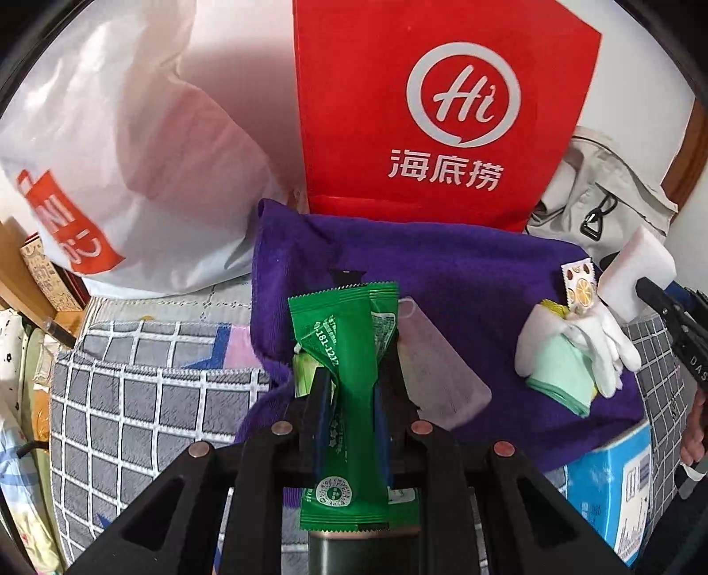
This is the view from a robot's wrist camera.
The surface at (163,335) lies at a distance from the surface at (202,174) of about 14 centimetres.
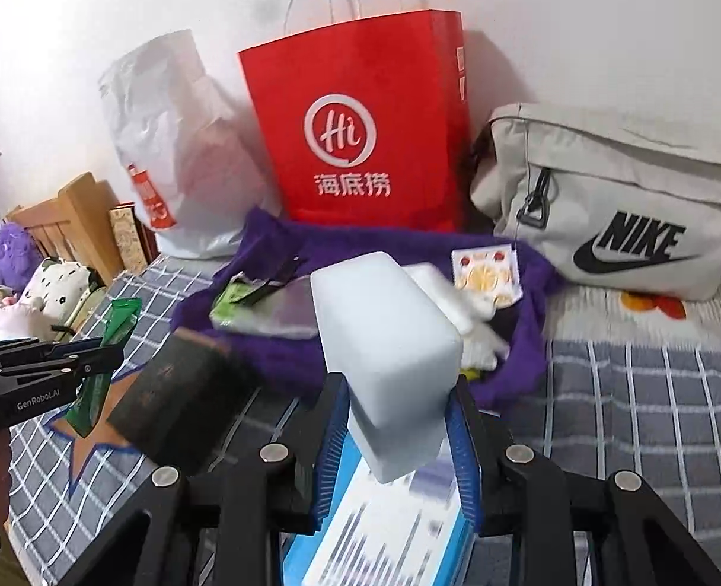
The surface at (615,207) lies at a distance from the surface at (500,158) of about 13 centimetres.
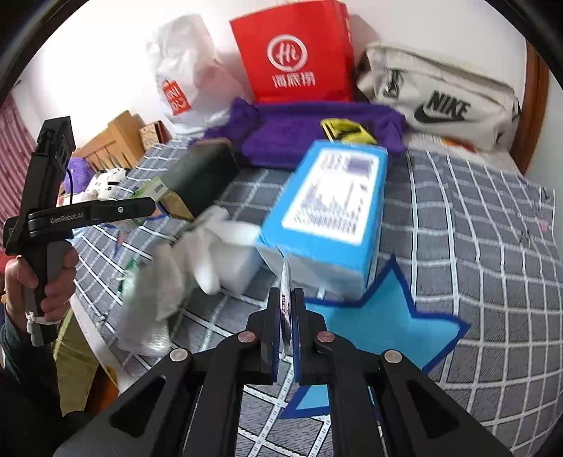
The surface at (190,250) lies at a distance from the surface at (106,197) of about 116 centimetres.
